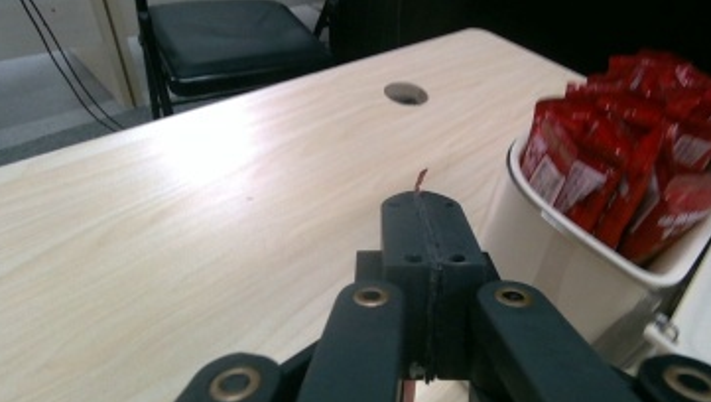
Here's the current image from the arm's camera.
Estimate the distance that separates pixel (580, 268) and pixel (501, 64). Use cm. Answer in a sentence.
Measured point to point, pixel (580, 268) and pixel (501, 64) are 47.8 cm apart.
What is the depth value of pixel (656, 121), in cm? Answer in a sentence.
Relative to the camera, pixel (656, 121) sits at a depth of 15.6 cm.
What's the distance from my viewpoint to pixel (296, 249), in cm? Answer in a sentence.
The range from the camera to pixel (296, 249) is 29.4 cm.
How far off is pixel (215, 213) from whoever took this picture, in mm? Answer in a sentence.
Along the camera's viewing axis, pixel (215, 213) is 309 mm out.
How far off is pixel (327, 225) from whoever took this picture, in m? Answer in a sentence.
Along the camera's viewing axis, pixel (327, 225) is 0.314 m out.
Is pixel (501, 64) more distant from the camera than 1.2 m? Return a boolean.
False
